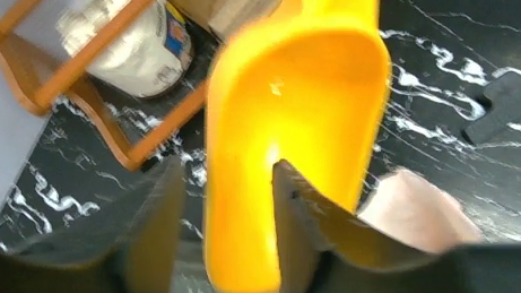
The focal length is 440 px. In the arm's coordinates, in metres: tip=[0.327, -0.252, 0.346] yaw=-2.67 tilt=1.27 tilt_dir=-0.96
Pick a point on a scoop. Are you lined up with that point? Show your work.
Scoop: pixel (301, 79)
Going straight down, the gripper lands at: (227, 169)
Gap right in the picture ≈ 0.028 m
Gap up in the picture ≈ 0.026 m
Picture right, in the arm's axes = (cos(yaw), sin(yaw)) = (cos(-2.67), sin(-2.67)) = (-0.891, -0.454)
Picture up, in the arm's axes = (-sin(yaw), cos(yaw)) = (0.454, -0.891)
Move = gap right × picture right + gap up × picture up = 0.028 × (-0.891, -0.454) + 0.026 × (0.454, -0.891) = (-0.013, -0.036) m
Target = tip + move = (0.327, -0.252) + (-0.013, -0.036) = (0.314, -0.288) m
Distance to move = √((-0.013)² + (-0.036)²) = 0.038 m
Lined up (within 0.02 m)? 0.038 ≥ 0.02, so no
